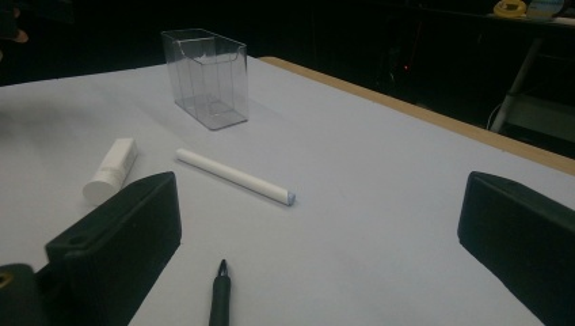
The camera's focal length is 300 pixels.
Of the point at <347, 249> and the point at <271, 120>, the one sitting further away is the point at <271, 120>.
Of the point at <259, 26> and the point at <495, 65>, the one sitting further away is the point at <495, 65>.
Of the point at <106, 112> and the point at <168, 198>, the one sitting further away is the point at <106, 112>.
